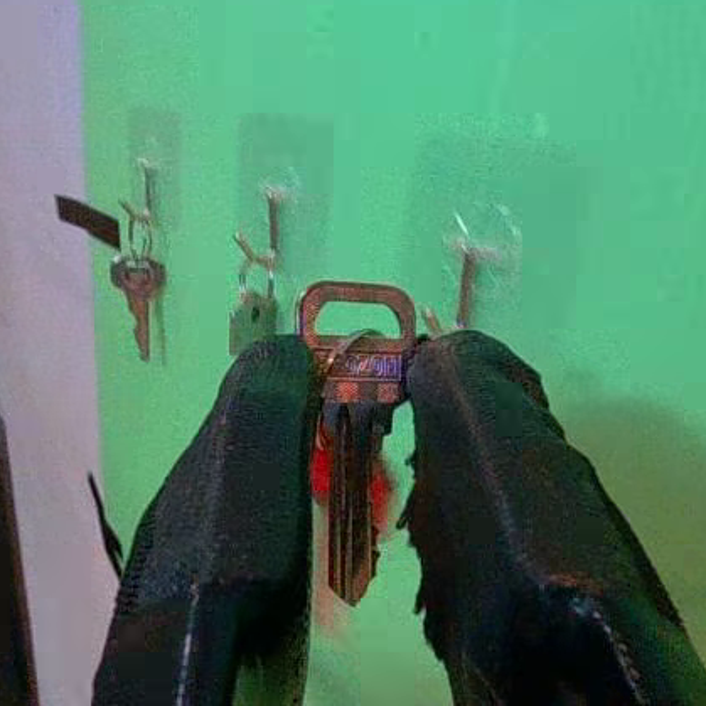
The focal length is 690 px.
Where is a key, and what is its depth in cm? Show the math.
Position in the image: (364, 364)
Edge pixels: (353, 283), (370, 578)
Size in pixels = sqrt((370 - 353)**2 + (578 - 283)**2) = 295 px
Real size ~ 4.9 cm
Distance = focal length * real size / size in pixels = 690 * 4.9 / 295 = 11.5 cm
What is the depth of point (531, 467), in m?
0.07
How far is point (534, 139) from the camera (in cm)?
12.9
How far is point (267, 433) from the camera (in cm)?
7.3
